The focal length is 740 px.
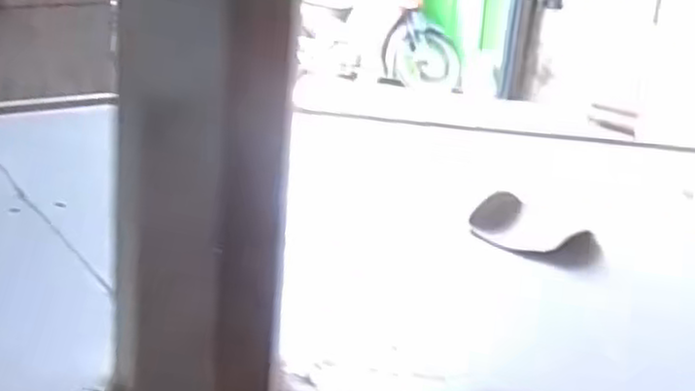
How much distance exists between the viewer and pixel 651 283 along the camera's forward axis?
0.54m

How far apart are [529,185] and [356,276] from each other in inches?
10.79

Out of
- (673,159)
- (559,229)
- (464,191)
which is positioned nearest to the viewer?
(559,229)

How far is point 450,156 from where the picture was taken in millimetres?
784

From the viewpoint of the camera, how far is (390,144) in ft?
2.61

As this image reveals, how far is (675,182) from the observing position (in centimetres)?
75.9

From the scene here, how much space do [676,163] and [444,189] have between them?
0.31 metres

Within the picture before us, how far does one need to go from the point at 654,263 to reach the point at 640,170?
25.0 cm

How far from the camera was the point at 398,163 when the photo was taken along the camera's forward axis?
0.73 metres

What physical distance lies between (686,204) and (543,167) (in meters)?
0.14

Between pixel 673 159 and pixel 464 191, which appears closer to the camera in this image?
pixel 464 191

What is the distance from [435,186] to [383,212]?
9.9 centimetres

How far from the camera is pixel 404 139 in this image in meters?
0.82

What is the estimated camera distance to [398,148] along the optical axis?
784mm

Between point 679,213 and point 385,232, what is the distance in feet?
0.95

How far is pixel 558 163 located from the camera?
79.0cm

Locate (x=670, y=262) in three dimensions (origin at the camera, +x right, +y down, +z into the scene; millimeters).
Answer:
(234, 46, 565)

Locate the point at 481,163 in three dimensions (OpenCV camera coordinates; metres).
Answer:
(0.136, -0.035, 0.765)

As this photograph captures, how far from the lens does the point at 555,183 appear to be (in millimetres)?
718

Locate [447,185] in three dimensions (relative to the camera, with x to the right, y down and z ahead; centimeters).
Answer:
(9.1, -1.2, 68.7)

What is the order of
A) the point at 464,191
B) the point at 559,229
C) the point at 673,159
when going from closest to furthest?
the point at 559,229
the point at 464,191
the point at 673,159

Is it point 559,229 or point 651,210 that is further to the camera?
point 651,210
